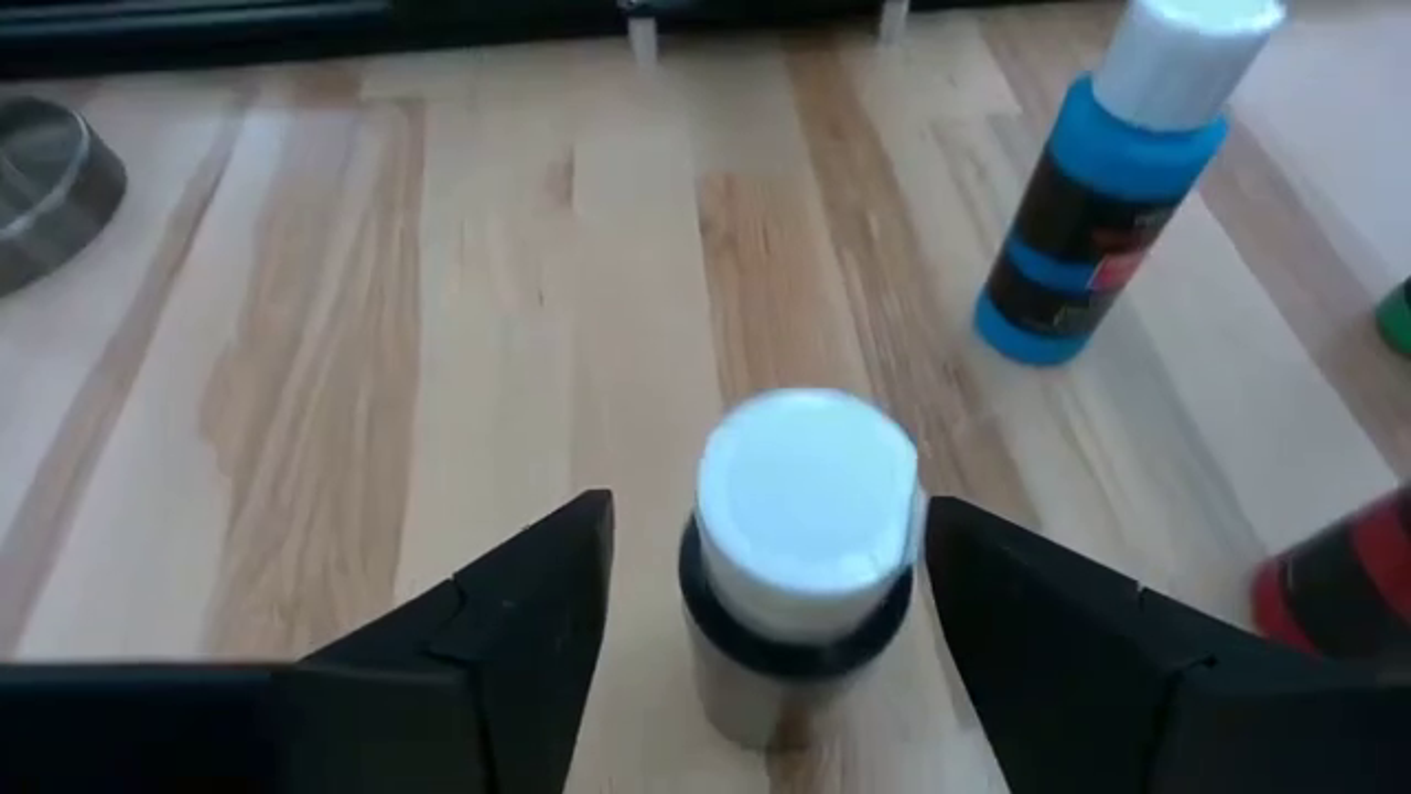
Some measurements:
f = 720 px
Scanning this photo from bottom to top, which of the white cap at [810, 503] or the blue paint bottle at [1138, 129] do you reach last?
the blue paint bottle
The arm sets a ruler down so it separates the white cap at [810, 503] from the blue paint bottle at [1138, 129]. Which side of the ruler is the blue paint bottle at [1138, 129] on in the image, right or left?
right
